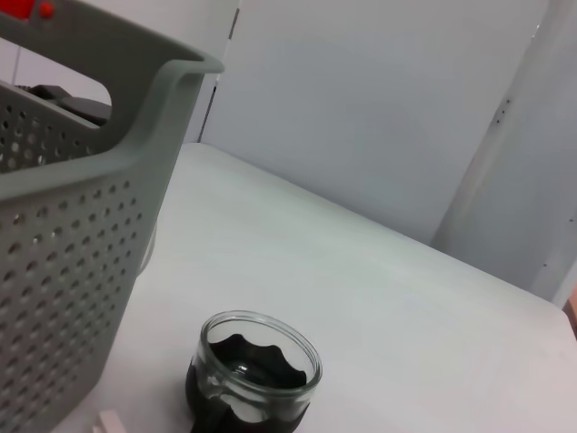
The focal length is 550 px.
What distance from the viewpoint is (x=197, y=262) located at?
1.608 ft

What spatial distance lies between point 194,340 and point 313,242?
27.2 cm

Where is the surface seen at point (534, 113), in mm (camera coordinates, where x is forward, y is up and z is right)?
(750, 138, 328)

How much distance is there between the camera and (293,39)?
0.783 meters

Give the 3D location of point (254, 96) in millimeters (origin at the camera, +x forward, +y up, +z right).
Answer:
(817, 176, -50)

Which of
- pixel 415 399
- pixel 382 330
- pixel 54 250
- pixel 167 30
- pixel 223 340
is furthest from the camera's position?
pixel 167 30

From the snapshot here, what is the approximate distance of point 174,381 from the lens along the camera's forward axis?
13.38 inches

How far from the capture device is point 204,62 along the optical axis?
0.249m

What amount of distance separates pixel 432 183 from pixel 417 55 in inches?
6.95

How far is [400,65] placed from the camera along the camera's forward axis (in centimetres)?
75.8

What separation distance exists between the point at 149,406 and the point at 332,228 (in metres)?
0.419

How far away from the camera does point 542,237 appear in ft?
2.604

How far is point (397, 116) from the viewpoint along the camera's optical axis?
77.6cm

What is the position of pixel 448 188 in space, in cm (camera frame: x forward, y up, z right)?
(78.6, 3.9, 22.5)

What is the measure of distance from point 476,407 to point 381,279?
0.631 feet

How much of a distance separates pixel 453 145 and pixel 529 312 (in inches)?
9.53

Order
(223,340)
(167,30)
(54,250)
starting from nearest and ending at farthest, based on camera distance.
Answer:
1. (54,250)
2. (223,340)
3. (167,30)

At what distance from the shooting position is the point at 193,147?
819 mm

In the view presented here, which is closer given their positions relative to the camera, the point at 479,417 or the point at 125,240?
the point at 125,240

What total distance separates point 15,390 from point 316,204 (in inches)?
23.13

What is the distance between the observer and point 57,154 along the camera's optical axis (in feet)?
1.074

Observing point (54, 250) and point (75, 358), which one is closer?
point (54, 250)

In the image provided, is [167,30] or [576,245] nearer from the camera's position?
[167,30]
